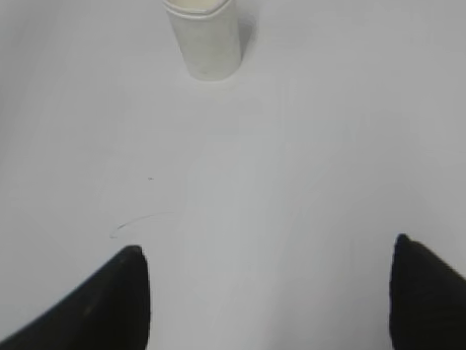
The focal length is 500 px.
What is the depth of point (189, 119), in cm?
44.4
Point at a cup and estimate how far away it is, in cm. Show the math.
Position in the image: (202, 16)
Opposite edges: (169, 20), (237, 16)
Span in pixels = √((237 - 169)² + (20 - 16)²) = 68 px
Real span ≈ 5.7 cm
Distance = focal length × real span / span in pixels = 500 × 5.7 / 68 = 41.9 cm
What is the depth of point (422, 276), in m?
0.10
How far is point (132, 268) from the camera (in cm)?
11.0
